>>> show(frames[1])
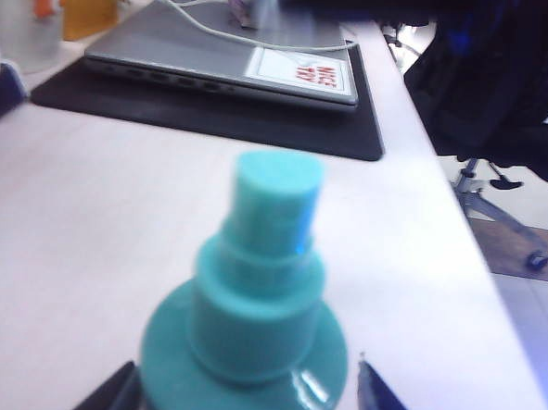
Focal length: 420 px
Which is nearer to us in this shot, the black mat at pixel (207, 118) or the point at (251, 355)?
The point at (251, 355) sits closer.

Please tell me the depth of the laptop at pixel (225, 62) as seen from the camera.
That's 359 mm.

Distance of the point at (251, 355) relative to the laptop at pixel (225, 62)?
I get 320 mm.

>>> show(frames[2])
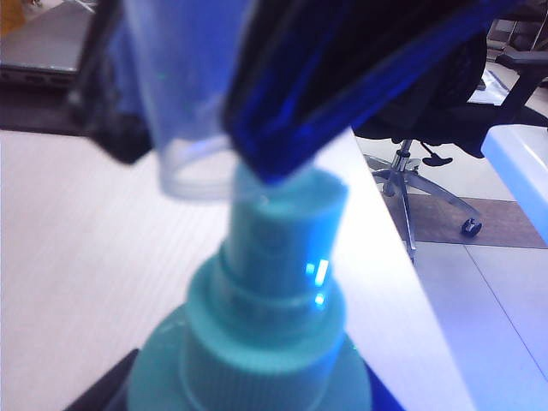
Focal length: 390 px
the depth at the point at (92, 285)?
The camera is 169 mm from the point at (92, 285).

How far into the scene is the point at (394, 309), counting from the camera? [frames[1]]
I'd say 198 mm.

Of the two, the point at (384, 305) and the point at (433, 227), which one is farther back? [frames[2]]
The point at (433, 227) is more distant.

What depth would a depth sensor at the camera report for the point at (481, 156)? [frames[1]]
It's 1021 mm away.

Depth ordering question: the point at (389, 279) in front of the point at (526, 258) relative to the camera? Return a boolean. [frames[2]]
True

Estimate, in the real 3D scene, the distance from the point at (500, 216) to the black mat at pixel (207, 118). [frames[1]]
~1212 mm

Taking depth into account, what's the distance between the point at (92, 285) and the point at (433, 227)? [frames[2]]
Looks like 1320 mm.

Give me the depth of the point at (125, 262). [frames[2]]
182 mm, roughly.

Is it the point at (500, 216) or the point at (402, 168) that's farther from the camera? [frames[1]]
That would be the point at (500, 216).

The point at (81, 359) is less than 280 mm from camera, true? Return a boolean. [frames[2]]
True

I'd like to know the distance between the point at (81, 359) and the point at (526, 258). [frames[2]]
Estimated: 1448 mm.

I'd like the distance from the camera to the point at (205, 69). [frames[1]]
The camera is 341 mm from the point at (205, 69).

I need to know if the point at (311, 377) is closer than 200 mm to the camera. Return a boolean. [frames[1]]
True

